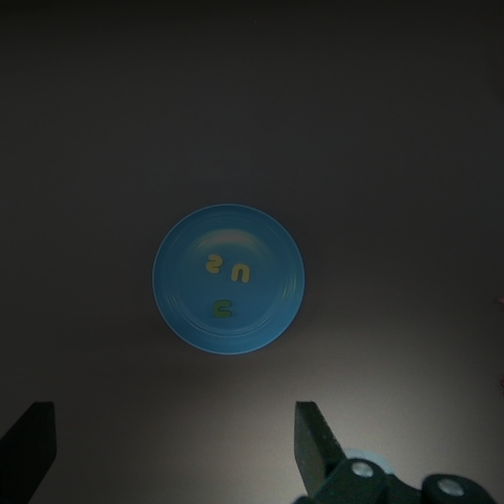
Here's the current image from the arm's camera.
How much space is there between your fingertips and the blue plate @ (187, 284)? around 385 mm
